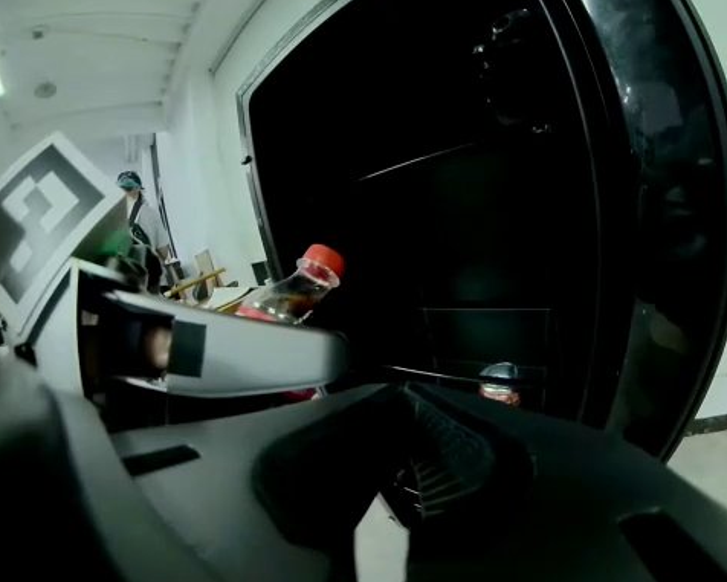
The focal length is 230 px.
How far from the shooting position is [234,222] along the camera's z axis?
72.09 inches

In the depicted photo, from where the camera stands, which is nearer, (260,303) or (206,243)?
(260,303)

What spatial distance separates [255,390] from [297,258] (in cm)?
24.3

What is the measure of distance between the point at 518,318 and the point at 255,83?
22.43 inches

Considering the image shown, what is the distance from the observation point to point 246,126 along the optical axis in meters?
0.25

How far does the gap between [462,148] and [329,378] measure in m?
0.23

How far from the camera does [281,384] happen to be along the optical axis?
88 mm

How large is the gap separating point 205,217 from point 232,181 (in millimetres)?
447

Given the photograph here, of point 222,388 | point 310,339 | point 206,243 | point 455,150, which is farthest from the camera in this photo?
point 206,243

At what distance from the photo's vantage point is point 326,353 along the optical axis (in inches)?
4.01

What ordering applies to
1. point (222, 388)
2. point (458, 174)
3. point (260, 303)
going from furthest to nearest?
point (458, 174), point (260, 303), point (222, 388)

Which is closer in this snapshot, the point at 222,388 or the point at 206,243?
the point at 222,388

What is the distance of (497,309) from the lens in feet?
1.37

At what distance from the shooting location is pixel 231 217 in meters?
1.85

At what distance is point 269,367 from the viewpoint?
0.283ft

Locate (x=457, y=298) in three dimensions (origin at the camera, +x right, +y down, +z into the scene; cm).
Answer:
(20.3, 1.9, 47.5)

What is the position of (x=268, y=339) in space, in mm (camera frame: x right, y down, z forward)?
(-37, 19, 88)

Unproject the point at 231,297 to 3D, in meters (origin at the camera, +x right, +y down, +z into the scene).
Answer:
(-0.581, 0.031, 0.984)

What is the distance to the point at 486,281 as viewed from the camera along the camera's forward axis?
1.377 feet

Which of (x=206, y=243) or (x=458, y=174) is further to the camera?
(x=206, y=243)

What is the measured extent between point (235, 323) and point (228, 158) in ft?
6.88

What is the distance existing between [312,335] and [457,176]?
41.7cm

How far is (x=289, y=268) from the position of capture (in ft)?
0.98
